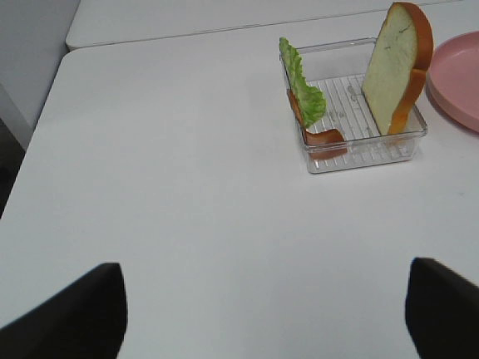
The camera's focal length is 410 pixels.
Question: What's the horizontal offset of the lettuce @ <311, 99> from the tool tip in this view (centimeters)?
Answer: right 5.9

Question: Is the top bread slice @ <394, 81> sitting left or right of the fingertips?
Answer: right

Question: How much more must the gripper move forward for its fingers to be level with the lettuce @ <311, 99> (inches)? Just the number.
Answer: 14.8

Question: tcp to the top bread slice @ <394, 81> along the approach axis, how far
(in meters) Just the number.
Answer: 0.363

